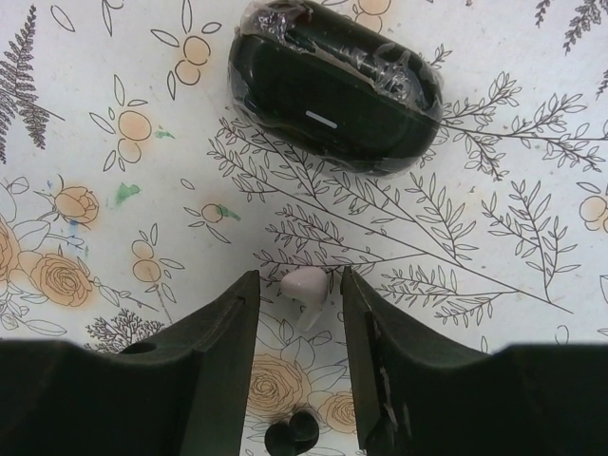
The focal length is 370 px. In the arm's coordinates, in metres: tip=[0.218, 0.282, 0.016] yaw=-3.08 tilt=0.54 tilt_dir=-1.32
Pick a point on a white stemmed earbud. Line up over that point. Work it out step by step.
White stemmed earbud: at (305, 285)
Going straight down, the gripper lands at: (300, 280)
Error right in the image ≈ 0.002 m
Error up in the image ≈ -0.001 m
Image right, in the arm's axes = (cos(yaw), sin(yaw)) = (cos(-3.08), sin(-3.08)) = (-0.998, -0.062)
Image up, in the arm's axes = (-sin(yaw), cos(yaw)) = (0.062, -0.998)
Move = error right × image right + error up × image up = 0.002 × (-0.998, -0.062) + (-0.001) × (0.062, -0.998) = (-0.002, 0.001) m
Goal = tip + move = (0.218, 0.282) + (-0.002, 0.001) = (0.216, 0.283) m
Length of the move = √((-0.002)² + 0.001²) = 0.002 m
Lined up already (within 0.02 m)? 0.002 < 0.02, so yes
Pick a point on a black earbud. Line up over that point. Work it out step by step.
Black earbud: at (294, 437)
Going straight down, the gripper lands at: (300, 280)
Error right in the image ≈ -0.003 m
Error up in the image ≈ -0.085 m
Image right, in the arm's axes = (cos(yaw), sin(yaw)) = (cos(-3.08), sin(-3.08)) = (-0.998, -0.062)
Image up, in the arm's axes = (-sin(yaw), cos(yaw)) = (0.062, -0.998)
Move = error right × image right + error up × image up = -0.003 × (-0.998, -0.062) + (-0.085) × (0.062, -0.998) = (-0.002, 0.085) m
Goal = tip + move = (0.218, 0.282) + (-0.002, 0.085) = (0.216, 0.367) m
Length of the move = √((-0.002)² + 0.085²) = 0.085 m
Lined up already (within 0.02 m)? 0.085 ≥ 0.02, so no
